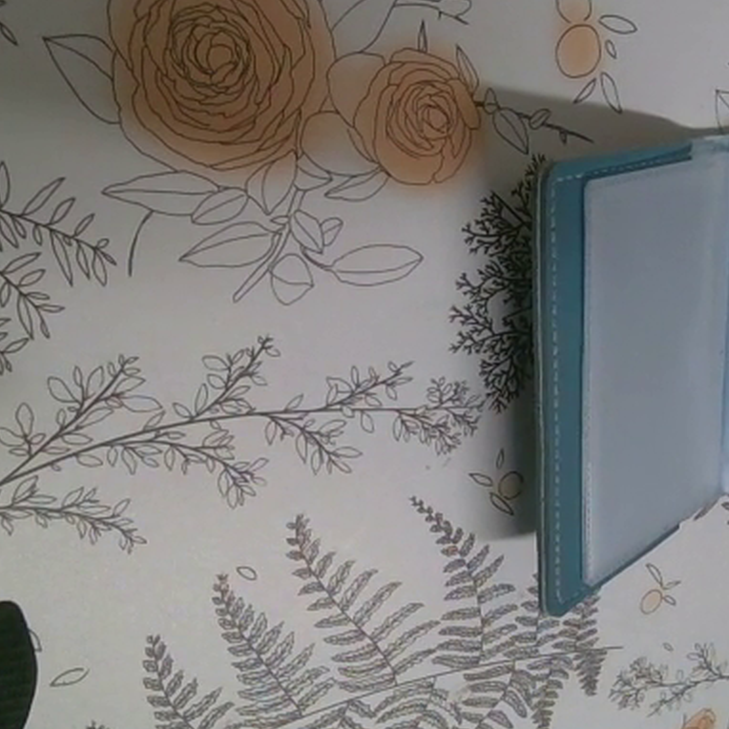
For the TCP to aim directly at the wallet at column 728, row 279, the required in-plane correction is 0.087 metres right and 0.009 metres up.
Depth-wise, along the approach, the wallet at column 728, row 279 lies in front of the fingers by 0.108 metres.
